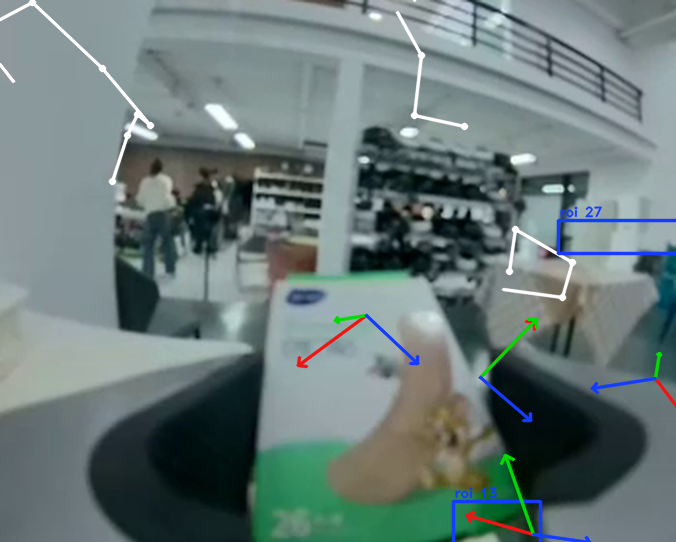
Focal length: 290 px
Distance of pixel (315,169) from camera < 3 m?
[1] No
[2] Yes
1
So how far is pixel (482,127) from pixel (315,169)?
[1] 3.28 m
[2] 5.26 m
1
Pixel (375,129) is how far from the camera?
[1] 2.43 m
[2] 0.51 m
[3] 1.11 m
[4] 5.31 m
1
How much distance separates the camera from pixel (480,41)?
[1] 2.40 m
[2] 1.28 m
1
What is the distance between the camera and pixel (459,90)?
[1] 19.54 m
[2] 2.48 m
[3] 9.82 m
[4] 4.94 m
2
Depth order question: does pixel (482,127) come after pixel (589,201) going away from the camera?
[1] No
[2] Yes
1
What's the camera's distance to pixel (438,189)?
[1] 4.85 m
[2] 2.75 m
2
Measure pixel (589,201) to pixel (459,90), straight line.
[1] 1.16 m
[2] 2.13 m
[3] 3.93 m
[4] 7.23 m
3
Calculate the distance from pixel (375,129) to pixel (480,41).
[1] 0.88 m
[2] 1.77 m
2
